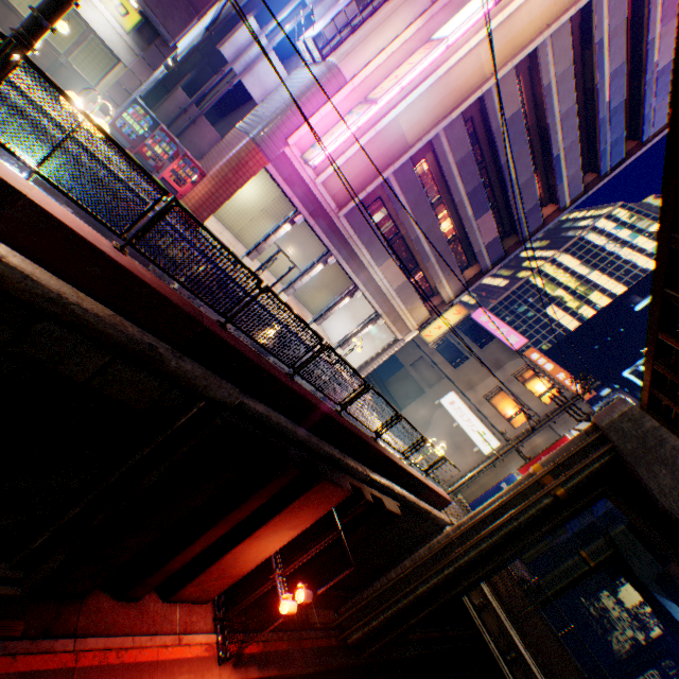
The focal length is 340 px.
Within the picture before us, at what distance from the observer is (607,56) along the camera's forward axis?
57.5 feet

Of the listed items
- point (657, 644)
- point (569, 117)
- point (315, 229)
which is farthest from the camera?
point (657, 644)

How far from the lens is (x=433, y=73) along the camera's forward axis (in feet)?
49.0

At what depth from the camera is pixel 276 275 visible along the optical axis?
25.9 metres

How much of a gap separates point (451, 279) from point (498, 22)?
40.6ft

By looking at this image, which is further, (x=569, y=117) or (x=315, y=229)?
(x=569, y=117)

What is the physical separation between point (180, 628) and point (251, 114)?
21172 mm

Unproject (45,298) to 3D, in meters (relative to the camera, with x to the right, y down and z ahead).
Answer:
(-4.28, -0.59, 4.94)

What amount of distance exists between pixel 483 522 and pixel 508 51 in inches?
834

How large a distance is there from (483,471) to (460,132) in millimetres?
22532

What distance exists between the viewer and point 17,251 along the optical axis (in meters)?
4.82

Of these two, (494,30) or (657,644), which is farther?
(657,644)

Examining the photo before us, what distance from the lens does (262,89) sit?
17.3 m

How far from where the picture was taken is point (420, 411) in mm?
31422

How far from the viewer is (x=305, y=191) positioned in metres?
16.0

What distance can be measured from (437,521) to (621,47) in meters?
25.6

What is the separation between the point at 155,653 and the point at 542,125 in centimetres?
2819

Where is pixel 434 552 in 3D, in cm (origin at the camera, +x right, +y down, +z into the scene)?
(399, 895, 1428)

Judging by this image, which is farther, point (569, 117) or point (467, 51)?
point (569, 117)

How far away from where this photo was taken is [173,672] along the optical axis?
868 cm

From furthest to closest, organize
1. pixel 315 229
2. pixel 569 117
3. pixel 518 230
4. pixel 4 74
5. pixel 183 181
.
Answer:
pixel 518 230, pixel 569 117, pixel 315 229, pixel 183 181, pixel 4 74

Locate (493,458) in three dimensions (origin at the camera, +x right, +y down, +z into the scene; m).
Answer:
(7.62, 5.89, 16.75)

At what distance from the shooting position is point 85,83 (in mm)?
11594
